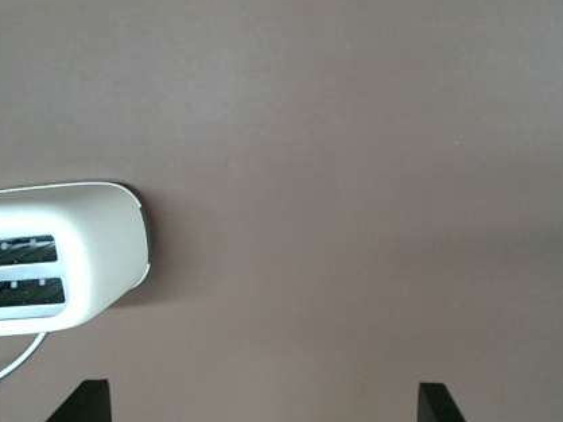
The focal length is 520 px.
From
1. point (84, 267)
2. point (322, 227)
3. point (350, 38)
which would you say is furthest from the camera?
point (322, 227)

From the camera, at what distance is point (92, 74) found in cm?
62.3

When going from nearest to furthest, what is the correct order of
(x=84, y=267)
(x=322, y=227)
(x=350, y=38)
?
1. (x=84, y=267)
2. (x=350, y=38)
3. (x=322, y=227)

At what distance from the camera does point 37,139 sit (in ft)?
2.11

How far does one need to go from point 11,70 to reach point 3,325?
30.8cm

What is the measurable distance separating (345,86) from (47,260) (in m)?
0.36

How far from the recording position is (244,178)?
2.054ft

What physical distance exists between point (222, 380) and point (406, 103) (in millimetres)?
413

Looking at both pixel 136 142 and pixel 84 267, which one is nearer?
pixel 84 267

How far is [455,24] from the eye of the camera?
573 millimetres

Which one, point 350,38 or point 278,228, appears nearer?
point 350,38

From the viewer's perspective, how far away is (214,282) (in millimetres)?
652

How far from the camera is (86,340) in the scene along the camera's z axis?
2.239ft

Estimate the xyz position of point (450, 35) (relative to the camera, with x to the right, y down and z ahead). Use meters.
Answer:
(0.188, -0.195, 0.576)

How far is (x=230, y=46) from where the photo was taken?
60.1 centimetres

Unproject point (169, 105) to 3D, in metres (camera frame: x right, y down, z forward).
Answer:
(-0.132, -0.124, 0.620)

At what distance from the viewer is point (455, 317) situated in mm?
628

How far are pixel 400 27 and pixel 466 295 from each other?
12.72 inches

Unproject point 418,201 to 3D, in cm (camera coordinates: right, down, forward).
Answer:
(16.1, -1.1, 61.0)

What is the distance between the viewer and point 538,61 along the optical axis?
0.57 m

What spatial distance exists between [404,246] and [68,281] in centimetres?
37.1

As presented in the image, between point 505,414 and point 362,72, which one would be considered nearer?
point 362,72

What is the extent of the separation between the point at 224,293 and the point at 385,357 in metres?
0.22
